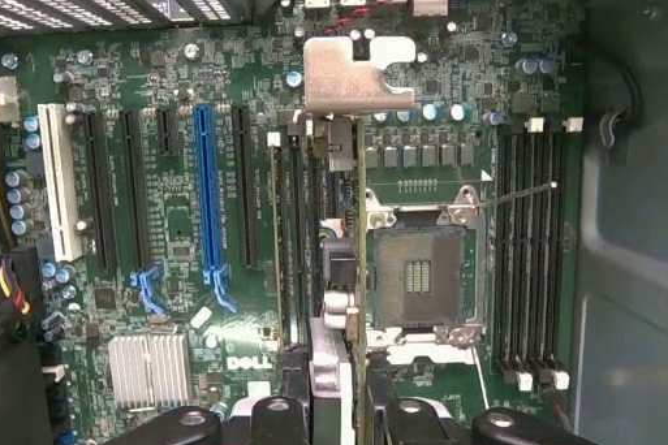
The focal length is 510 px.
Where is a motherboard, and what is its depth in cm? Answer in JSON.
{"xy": [206, 214], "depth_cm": 28.0}
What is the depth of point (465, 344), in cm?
29.6
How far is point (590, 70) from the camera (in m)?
0.271
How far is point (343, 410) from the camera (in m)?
0.127
